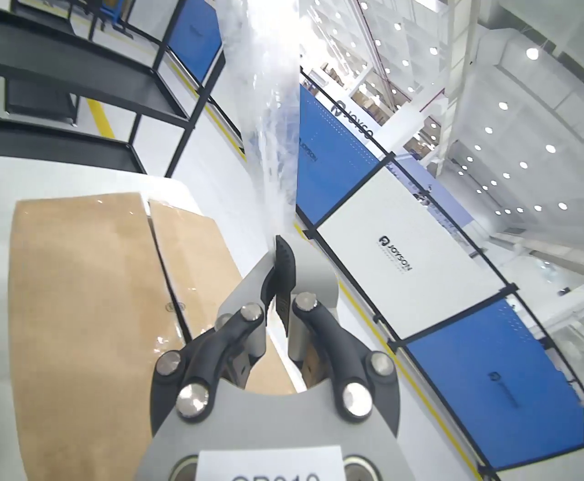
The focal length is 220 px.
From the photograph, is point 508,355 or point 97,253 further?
point 508,355

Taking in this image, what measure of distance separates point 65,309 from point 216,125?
3234 mm

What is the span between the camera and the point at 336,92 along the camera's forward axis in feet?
15.182

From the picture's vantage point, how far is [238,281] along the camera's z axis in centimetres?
31.6

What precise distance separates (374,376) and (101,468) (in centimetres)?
18.6

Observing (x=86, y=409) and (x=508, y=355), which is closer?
(x=86, y=409)

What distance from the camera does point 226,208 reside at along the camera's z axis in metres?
1.778

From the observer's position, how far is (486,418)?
1796 mm

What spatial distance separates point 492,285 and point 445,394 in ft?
3.606

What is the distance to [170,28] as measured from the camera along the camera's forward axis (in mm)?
729

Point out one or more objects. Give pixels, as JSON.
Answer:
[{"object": "thin clear plastic film", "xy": [269, 114]}]

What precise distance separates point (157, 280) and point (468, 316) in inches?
95.08

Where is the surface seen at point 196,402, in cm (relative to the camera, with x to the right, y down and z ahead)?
(-2.1, 3.7, 5.5)

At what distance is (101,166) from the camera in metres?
0.790

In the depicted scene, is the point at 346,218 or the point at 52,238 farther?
the point at 346,218

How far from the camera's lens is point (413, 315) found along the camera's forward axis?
2.071m

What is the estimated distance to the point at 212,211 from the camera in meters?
1.640

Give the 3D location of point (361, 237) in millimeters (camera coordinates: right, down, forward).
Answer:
(814, -110, 2260)
